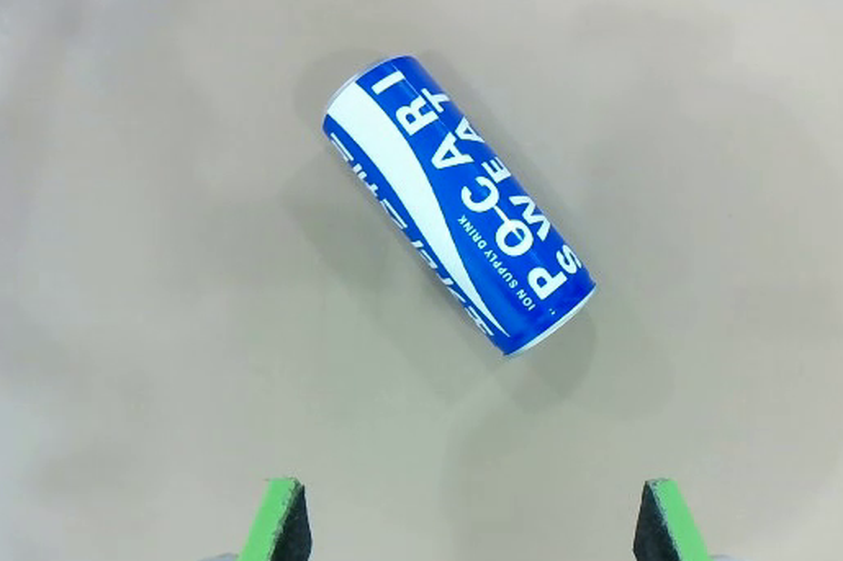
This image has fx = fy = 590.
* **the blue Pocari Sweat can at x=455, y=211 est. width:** 5.1 centimeters.
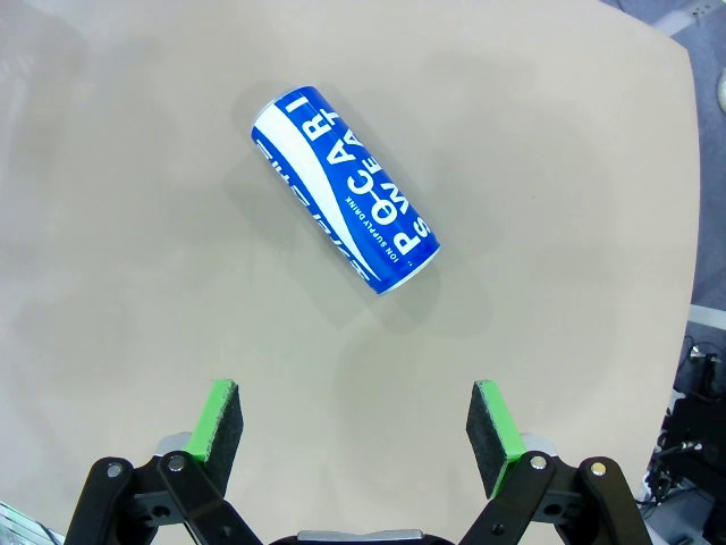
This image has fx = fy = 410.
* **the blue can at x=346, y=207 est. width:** 5.1 centimeters.
